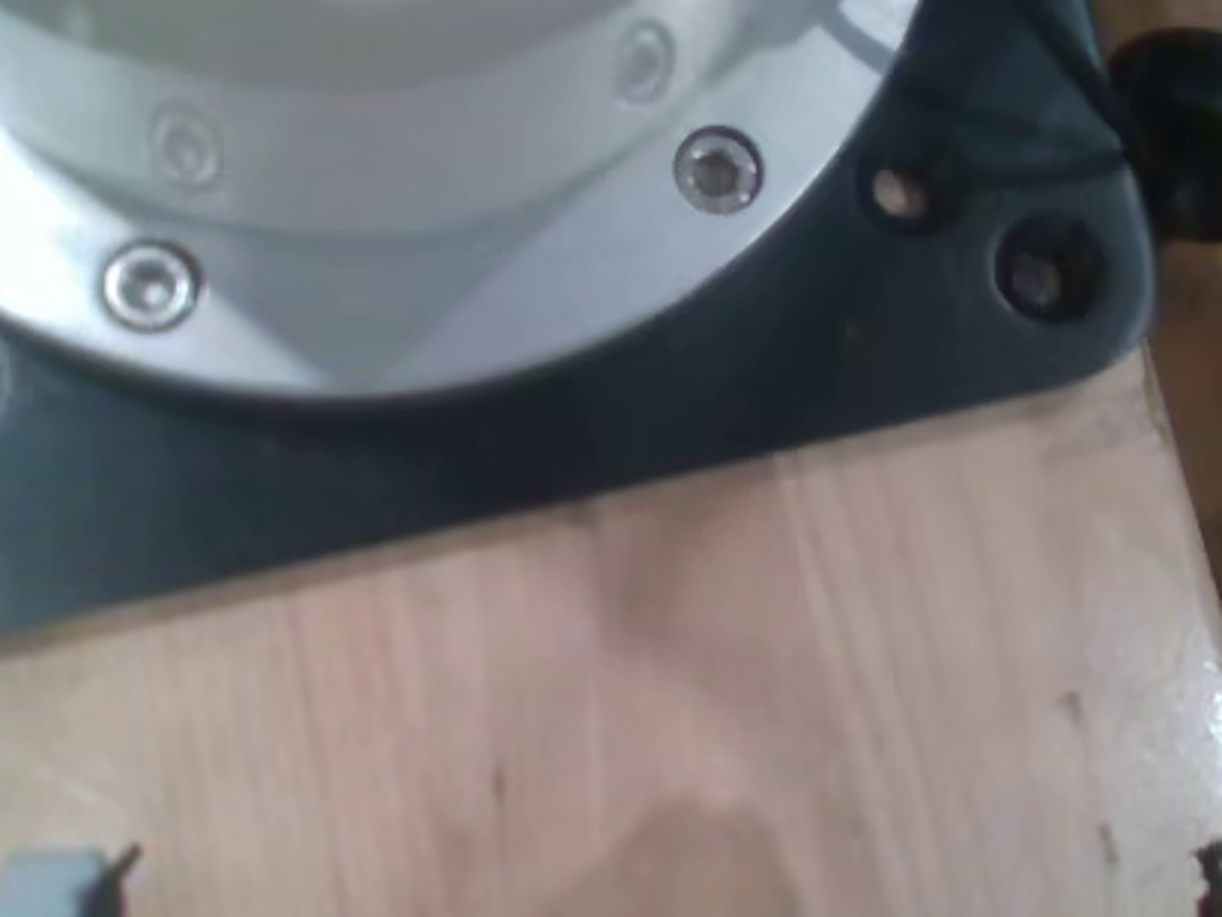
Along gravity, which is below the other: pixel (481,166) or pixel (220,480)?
pixel (220,480)
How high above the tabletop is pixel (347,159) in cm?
around 2.5 cm
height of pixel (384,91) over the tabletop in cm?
around 3.9 cm
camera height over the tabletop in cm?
around 18.3 cm
